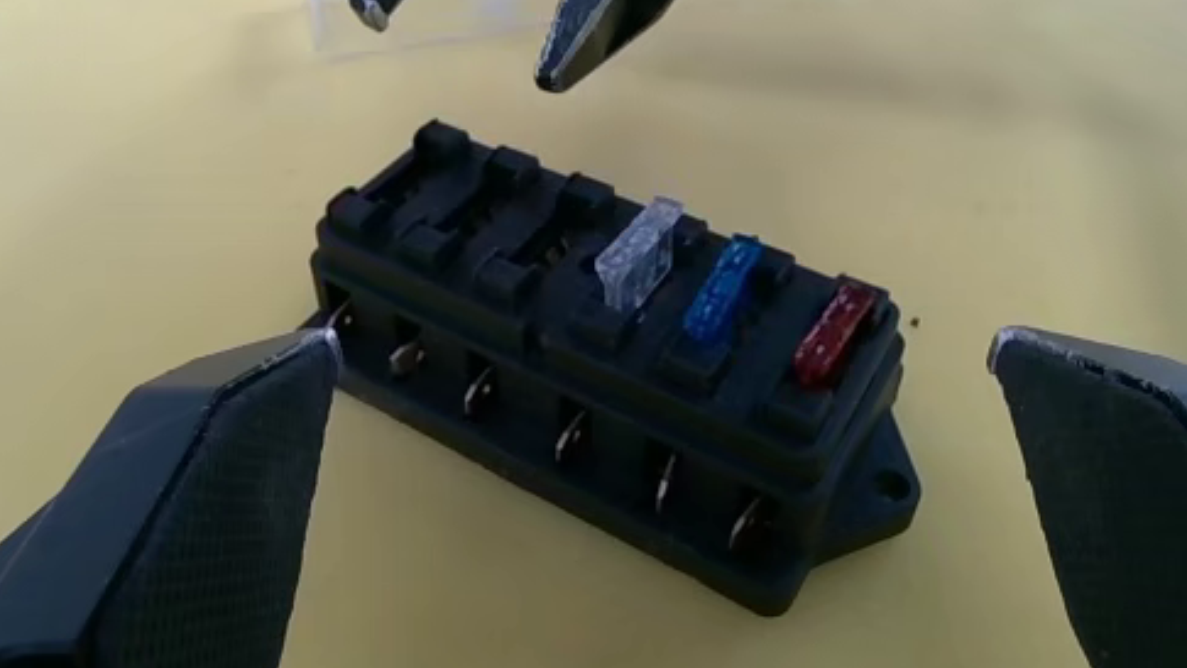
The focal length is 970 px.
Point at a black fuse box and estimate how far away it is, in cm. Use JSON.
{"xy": [747, 475], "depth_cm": 13.0}
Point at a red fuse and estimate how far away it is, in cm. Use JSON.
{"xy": [823, 348], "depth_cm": 13.2}
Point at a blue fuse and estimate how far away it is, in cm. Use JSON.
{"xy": [708, 321], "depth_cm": 13.6}
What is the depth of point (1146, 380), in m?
0.078
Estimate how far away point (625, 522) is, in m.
0.144
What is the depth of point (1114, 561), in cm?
8.0
